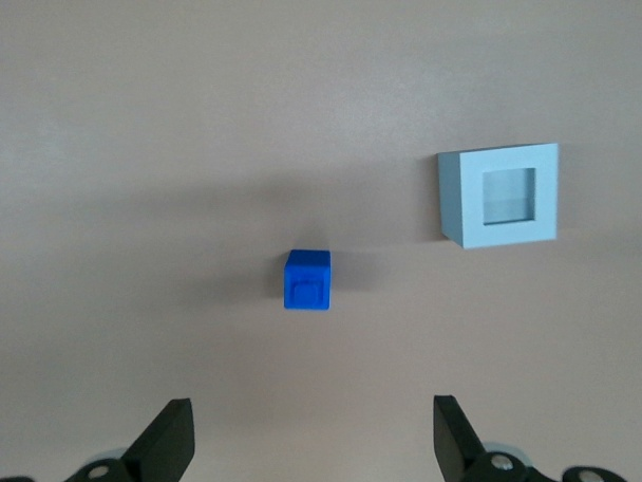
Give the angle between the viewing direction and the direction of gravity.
12°.
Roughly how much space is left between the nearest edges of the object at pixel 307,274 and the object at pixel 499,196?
12.2 cm.
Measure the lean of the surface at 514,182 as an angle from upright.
80°.
